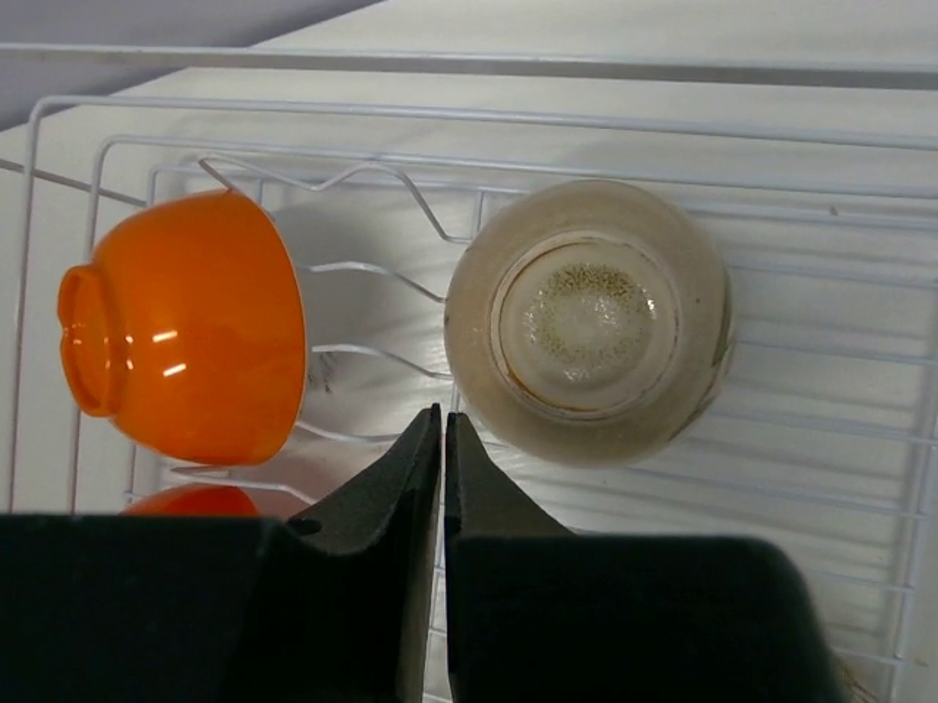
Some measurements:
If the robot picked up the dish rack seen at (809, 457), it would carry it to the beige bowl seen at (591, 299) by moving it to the left in the frame.
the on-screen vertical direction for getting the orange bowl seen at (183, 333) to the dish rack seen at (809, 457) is down
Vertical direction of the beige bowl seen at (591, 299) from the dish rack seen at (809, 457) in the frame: up
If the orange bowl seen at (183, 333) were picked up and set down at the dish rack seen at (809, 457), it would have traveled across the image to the right.
